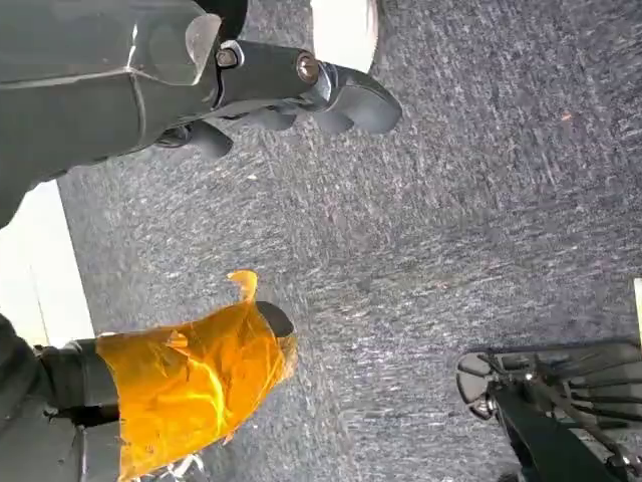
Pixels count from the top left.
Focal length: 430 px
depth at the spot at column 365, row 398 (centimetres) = 74.3
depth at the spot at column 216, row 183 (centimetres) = 87.7
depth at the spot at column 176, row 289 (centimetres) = 99.3
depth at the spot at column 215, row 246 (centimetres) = 90.3
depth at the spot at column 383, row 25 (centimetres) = 64.0
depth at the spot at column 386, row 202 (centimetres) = 67.3
